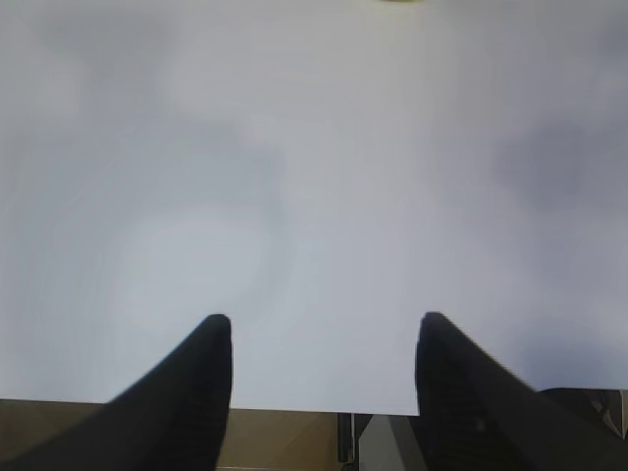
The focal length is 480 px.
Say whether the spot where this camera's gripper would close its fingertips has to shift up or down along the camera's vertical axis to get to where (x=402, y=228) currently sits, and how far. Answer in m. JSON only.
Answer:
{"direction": "up", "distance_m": 0.026}

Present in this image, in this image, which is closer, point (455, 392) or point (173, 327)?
point (455, 392)

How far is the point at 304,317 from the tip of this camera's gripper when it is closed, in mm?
250

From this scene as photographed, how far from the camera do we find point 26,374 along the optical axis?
0.373 metres

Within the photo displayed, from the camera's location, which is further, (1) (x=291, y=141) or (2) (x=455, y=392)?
(1) (x=291, y=141)

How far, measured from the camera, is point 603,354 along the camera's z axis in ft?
1.170

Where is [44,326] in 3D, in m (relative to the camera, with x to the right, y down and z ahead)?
(-0.207, 0.081, 0.374)

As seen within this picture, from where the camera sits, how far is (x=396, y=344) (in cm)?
36.3

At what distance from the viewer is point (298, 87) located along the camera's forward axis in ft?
1.224

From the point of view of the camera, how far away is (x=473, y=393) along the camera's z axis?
0.083m

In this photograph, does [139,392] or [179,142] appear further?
[179,142]

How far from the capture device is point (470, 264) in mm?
363

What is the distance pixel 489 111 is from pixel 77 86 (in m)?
0.318

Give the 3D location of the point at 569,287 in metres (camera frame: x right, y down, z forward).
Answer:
(0.188, 0.050, 0.359)

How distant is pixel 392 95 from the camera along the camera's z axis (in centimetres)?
37.0

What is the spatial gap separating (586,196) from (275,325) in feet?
0.823

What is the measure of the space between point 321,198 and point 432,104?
111 millimetres

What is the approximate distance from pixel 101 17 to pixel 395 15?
0.751 feet

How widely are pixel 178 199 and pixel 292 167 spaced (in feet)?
0.302

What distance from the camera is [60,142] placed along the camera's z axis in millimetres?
379

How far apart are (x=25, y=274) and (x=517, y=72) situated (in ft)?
1.334

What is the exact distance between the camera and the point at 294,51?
0.374m

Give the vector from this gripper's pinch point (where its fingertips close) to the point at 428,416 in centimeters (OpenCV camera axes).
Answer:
(2.3, 1.2, -1.2)

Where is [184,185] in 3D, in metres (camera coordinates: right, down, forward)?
(-0.100, -0.027, 0.374)

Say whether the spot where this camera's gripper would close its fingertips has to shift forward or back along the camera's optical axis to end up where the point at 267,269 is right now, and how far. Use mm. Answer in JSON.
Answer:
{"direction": "forward", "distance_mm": 249}
